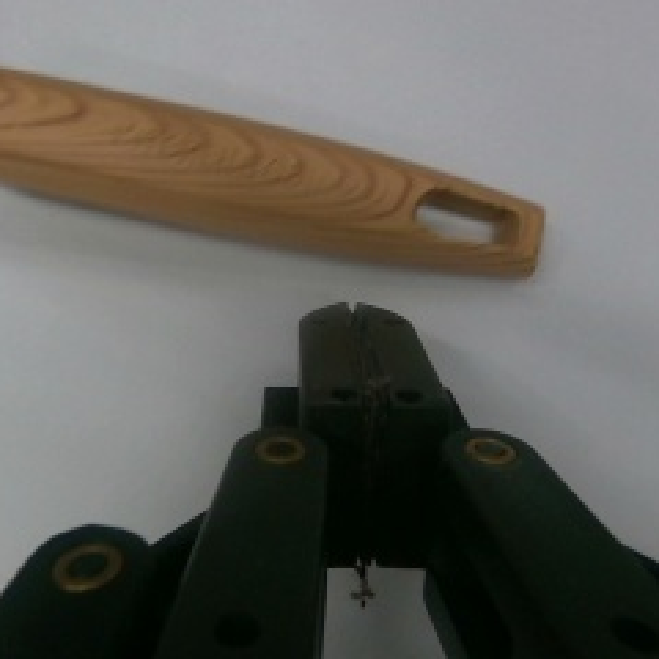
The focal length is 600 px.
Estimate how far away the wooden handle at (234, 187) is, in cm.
11.2
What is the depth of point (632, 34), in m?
0.159
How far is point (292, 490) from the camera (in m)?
0.066
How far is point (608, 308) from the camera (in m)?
0.133
